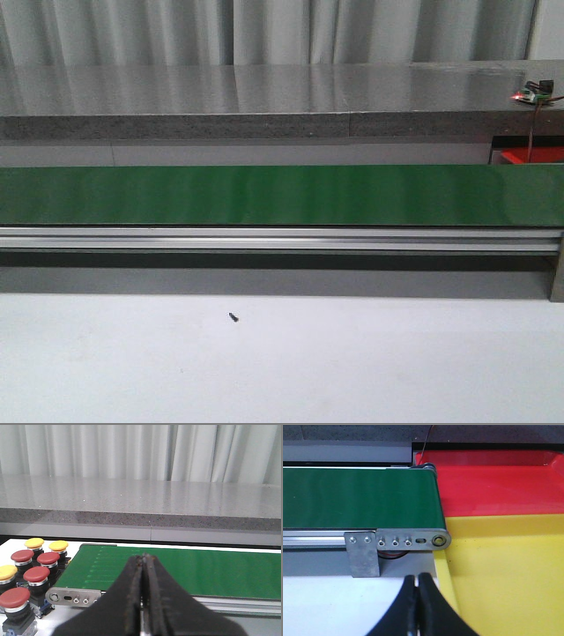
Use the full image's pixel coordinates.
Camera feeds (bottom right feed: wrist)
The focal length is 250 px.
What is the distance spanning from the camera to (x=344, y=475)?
363 mm

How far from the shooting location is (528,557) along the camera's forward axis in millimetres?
341

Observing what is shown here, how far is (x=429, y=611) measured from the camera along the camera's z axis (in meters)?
0.081

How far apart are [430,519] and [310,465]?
0.386 metres

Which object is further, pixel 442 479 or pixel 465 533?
pixel 442 479

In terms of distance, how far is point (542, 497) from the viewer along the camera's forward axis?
47.0 centimetres

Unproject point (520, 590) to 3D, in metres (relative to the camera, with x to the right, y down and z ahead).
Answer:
(0.110, 0.068, 0.296)

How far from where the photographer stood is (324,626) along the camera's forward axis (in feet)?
0.832

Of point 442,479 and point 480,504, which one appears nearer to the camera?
point 480,504

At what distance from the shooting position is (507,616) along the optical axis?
26.9 cm

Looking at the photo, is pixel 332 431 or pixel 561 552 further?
pixel 332 431

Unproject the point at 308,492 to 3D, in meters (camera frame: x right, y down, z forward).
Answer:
(-0.147, -0.048, 0.321)

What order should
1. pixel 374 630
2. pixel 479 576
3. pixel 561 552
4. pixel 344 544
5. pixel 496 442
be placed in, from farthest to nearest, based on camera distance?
pixel 496 442 → pixel 561 552 → pixel 479 576 → pixel 344 544 → pixel 374 630

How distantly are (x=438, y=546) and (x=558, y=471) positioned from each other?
0.407 m

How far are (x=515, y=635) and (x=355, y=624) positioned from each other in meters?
0.158

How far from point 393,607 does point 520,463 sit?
0.565 metres

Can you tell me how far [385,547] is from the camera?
27.4cm

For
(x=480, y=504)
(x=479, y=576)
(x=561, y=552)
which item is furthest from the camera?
(x=480, y=504)

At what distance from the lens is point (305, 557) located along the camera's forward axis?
0.328m

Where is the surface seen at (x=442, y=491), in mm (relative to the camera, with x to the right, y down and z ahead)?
(35, -73, 473)

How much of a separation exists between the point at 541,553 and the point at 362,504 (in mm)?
245

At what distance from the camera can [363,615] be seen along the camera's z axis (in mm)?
265

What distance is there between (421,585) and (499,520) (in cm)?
28.6
